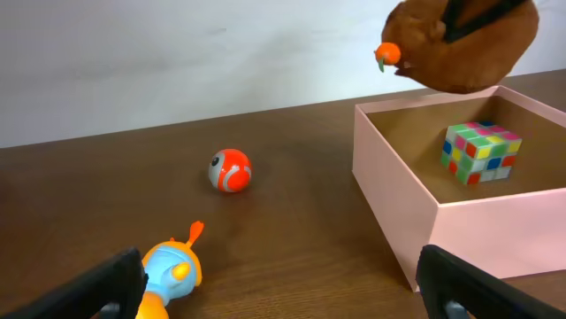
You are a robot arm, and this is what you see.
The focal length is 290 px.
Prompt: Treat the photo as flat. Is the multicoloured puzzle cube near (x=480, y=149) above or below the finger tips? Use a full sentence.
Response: The multicoloured puzzle cube near (x=480, y=149) appears above the finger tips in the photo.

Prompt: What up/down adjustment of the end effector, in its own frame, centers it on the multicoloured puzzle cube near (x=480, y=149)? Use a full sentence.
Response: The gripper's vertical error to the multicoloured puzzle cube near (x=480, y=149), expressed in its own frame, is 6.2 cm down.

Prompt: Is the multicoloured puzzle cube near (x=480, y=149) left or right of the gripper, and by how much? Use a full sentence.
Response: To be in line with the multicoloured puzzle cube near (x=480, y=149), the fingertips should slide 22.8 cm right.

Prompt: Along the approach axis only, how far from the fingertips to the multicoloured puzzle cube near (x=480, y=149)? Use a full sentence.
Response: The gripper's remaining advance to be level with the multicoloured puzzle cube near (x=480, y=149) is 23.2 cm.

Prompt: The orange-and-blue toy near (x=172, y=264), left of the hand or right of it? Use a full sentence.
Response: Compared with the jaws, the orange-and-blue toy near (x=172, y=264) is off to the left.

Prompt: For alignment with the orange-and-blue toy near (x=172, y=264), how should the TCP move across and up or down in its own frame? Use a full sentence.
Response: In the gripper frame, pointing the fingers straight at the orange-and-blue toy near (x=172, y=264) calls for a shift of 9.7 cm left and 11.8 cm down.

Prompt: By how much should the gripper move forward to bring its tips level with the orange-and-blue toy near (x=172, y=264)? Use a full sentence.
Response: Counting only the direction the gripper points, the orange-and-blue toy near (x=172, y=264) is ahead of the jaw tips by 11.2 cm.

